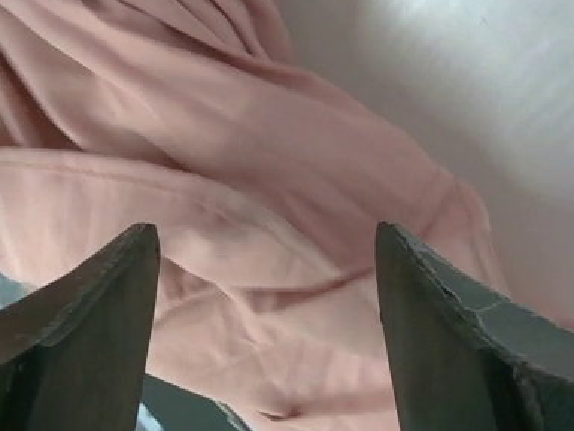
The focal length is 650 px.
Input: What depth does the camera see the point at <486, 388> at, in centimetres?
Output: 7.6 centimetres.
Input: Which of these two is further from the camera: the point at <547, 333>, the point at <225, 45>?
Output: The point at <225, 45>.
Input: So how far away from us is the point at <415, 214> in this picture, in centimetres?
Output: 19.3 centimetres.
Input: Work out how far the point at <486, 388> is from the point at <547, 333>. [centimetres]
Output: 1.6 centimetres.
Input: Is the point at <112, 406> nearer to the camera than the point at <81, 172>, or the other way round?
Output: The point at <112, 406>.
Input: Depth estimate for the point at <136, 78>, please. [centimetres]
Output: 18.2 centimetres.
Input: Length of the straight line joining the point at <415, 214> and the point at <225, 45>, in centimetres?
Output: 7.5 centimetres.
